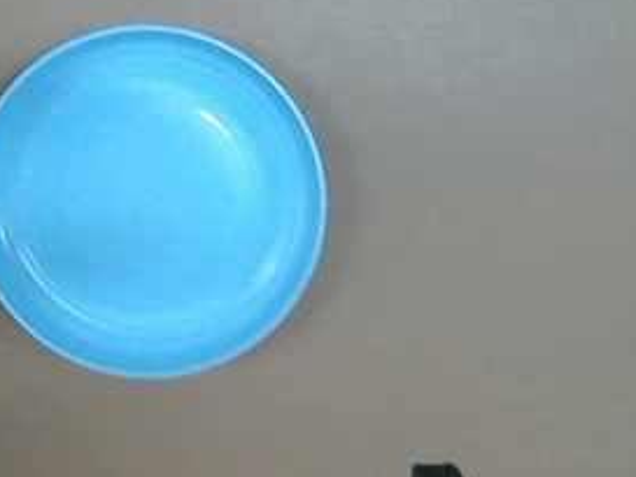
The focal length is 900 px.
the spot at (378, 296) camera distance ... 53.9 centimetres
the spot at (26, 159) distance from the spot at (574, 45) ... 31.2 centimetres
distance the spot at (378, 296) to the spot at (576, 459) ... 15.8 centimetres
